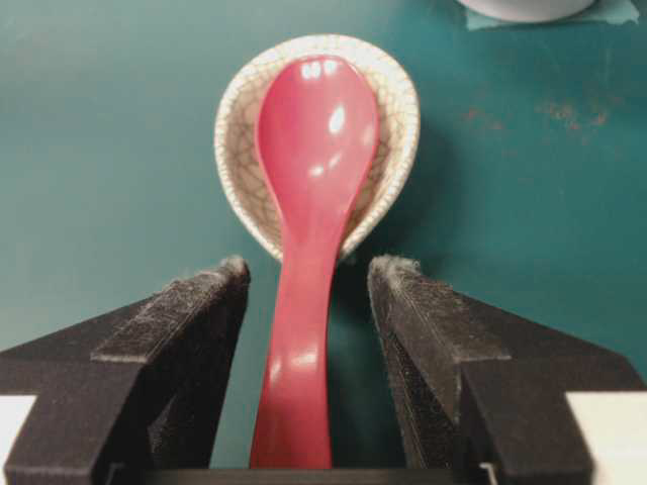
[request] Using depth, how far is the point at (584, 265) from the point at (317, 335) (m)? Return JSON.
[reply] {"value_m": 0.091}
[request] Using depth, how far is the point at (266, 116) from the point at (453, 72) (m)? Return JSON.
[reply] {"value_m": 0.080}
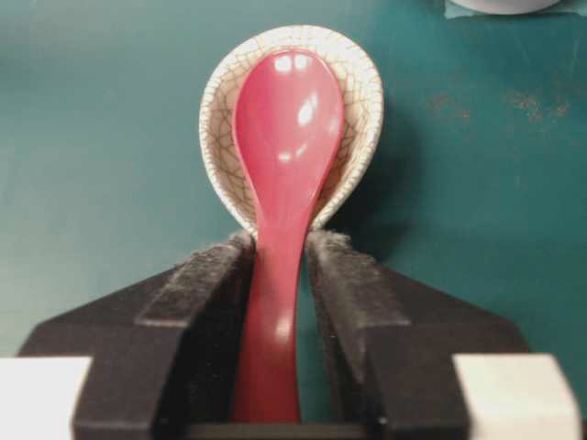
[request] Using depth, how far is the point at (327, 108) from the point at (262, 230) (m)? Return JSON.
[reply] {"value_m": 0.052}
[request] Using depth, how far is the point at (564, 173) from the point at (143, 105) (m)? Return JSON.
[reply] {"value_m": 0.166}
